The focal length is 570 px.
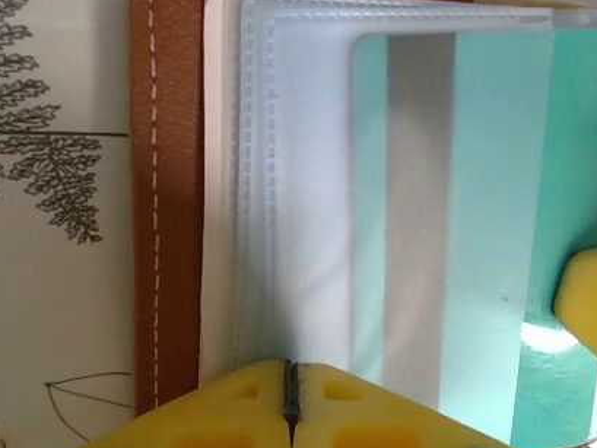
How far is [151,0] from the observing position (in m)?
0.072

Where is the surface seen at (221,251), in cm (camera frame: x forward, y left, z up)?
(8.3, 1.1, -0.4)

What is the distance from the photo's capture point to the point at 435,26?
0.287 feet

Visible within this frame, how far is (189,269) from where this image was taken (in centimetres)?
8.3

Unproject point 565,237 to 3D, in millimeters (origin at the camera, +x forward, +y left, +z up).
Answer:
(110, -51, -2)

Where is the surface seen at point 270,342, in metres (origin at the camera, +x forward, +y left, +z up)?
(0.091, 0.004, -0.019)

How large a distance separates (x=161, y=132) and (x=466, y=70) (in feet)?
0.163

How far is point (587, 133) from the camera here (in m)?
0.106

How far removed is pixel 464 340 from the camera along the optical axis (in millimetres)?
108

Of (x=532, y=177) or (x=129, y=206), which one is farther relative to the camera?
(x=532, y=177)

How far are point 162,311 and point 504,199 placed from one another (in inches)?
2.43

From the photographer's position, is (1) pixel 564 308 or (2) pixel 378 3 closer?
(2) pixel 378 3

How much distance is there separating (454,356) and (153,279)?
0.191ft

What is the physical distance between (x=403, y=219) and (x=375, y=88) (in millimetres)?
22

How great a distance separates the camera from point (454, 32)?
8.9 cm

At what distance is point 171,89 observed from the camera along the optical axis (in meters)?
0.075

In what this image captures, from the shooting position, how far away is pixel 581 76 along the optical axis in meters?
0.102

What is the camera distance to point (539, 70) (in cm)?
9.7

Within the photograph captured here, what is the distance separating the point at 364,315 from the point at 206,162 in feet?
0.125

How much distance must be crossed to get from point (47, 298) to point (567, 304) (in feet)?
0.306
